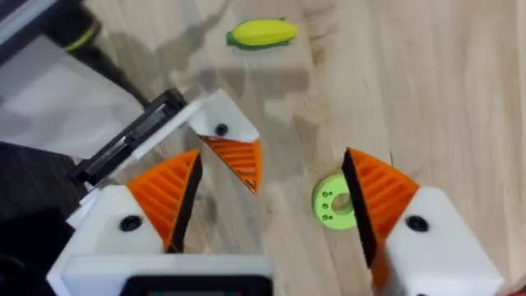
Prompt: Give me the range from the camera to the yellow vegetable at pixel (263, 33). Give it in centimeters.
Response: 37.0 centimeters.

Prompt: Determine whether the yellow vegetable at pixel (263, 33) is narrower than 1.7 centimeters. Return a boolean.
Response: False

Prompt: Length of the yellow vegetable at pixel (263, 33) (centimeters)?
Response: 9.0 centimeters.

